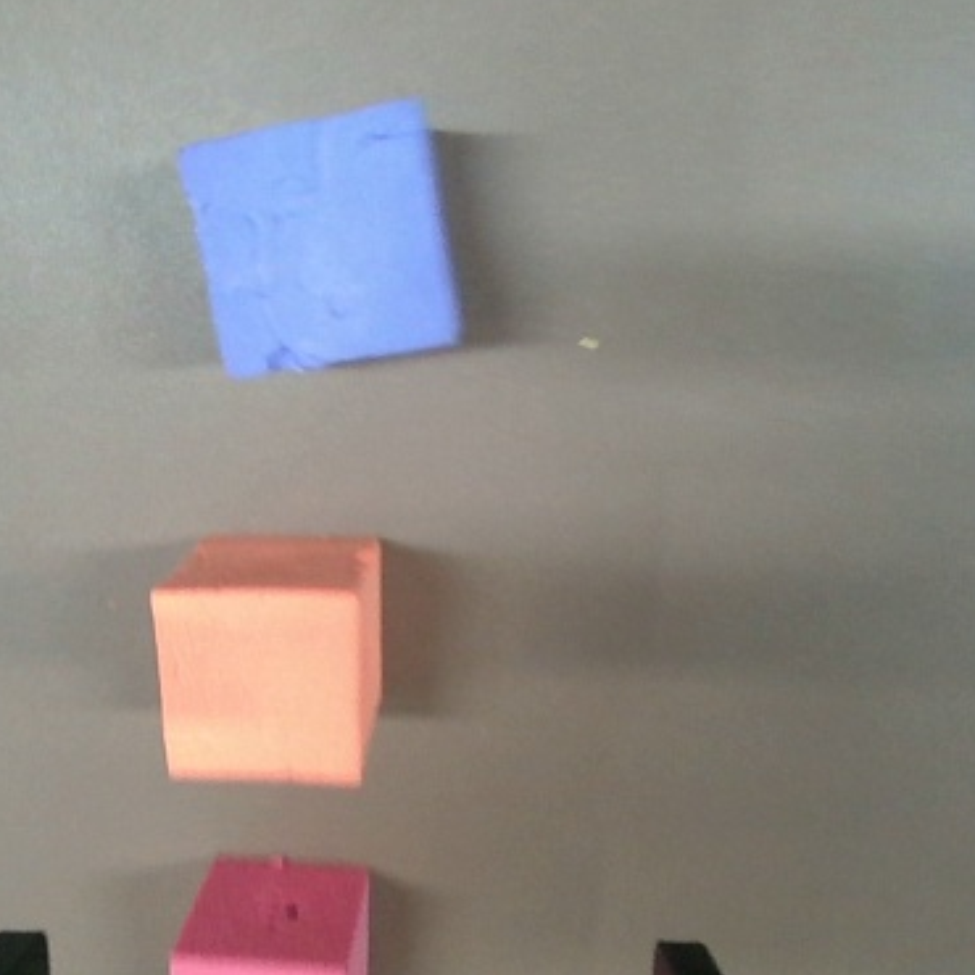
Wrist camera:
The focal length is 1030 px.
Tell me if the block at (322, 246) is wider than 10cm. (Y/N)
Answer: N
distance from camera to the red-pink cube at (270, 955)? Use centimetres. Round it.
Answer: 34
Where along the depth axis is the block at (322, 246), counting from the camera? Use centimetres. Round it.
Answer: 26
